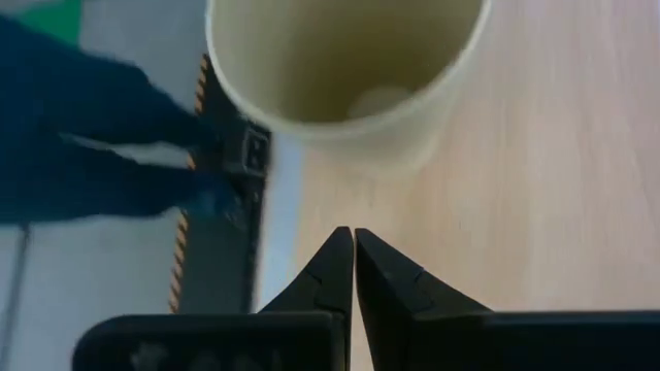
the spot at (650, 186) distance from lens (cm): 17.2
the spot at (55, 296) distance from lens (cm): 149.8
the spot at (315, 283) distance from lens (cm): 6.9
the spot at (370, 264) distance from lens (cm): 8.0
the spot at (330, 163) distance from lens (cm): 22.4
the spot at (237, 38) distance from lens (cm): 11.6
